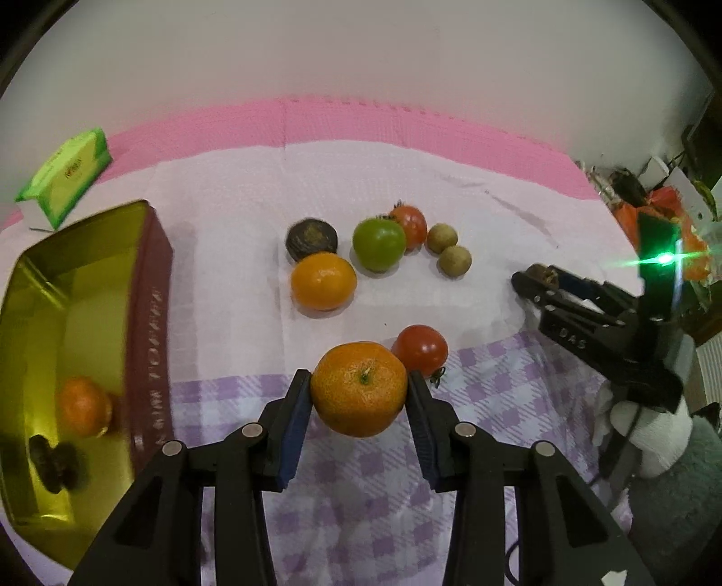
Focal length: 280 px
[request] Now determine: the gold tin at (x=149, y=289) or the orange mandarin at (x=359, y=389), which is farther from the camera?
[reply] the gold tin
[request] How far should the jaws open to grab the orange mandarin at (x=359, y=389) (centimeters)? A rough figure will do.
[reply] 4 cm
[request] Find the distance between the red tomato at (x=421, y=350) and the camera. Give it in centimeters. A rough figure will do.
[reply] 15 cm
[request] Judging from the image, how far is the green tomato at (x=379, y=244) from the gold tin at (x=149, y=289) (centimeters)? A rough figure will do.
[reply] 15 cm
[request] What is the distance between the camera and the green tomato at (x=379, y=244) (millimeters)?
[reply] 175 mm
